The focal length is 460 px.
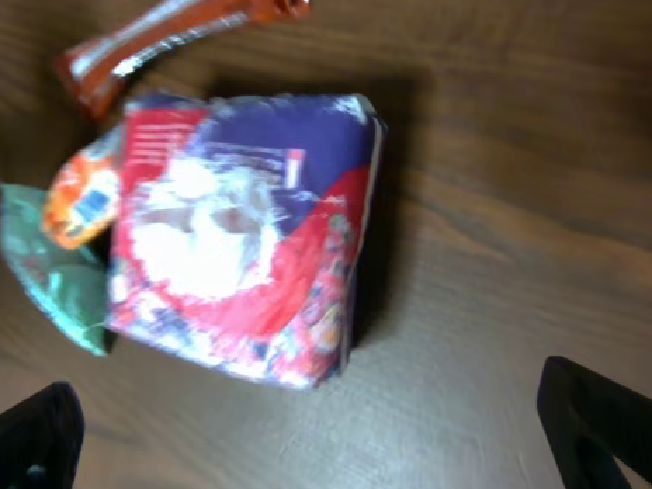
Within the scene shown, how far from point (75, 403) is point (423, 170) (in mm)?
174

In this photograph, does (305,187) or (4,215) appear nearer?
(305,187)

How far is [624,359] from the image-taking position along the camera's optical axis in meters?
0.187

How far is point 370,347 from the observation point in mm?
227

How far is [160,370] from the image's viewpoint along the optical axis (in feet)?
0.921

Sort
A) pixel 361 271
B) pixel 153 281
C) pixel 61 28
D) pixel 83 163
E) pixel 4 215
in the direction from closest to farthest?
1. pixel 153 281
2. pixel 361 271
3. pixel 83 163
4. pixel 4 215
5. pixel 61 28

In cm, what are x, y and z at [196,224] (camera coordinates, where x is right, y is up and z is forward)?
(-5.5, 0.9, 18.9)

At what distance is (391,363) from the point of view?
224 mm

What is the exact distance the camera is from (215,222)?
0.184m

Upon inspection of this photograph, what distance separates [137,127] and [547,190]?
19.0 centimetres

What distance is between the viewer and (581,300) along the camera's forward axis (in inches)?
7.58

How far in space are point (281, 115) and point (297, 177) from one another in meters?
0.028

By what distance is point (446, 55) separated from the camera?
21.5 centimetres

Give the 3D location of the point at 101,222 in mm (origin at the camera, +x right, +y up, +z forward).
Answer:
(-129, 13, 254)

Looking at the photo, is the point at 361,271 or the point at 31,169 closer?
the point at 361,271

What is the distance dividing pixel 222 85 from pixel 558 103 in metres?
0.175

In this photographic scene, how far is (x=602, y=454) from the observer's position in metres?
0.082

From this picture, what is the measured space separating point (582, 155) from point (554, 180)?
14 millimetres

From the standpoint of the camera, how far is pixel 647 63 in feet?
0.607

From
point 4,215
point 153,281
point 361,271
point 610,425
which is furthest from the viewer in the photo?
point 4,215

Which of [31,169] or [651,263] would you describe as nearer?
[651,263]

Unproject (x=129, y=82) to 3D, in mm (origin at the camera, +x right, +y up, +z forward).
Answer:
(-130, 108, 293)

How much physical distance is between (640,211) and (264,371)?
0.162 m
